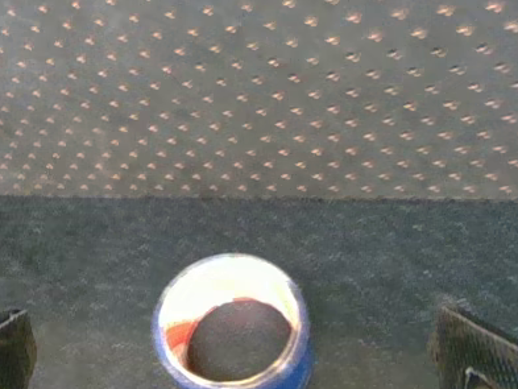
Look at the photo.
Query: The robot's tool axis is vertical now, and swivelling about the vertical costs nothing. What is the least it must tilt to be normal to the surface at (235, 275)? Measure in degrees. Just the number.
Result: 88
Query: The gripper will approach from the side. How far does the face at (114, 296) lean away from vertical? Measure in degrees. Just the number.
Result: 90
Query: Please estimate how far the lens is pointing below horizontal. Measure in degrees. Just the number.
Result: 48
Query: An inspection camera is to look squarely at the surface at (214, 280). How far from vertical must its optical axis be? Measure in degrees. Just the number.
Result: 88
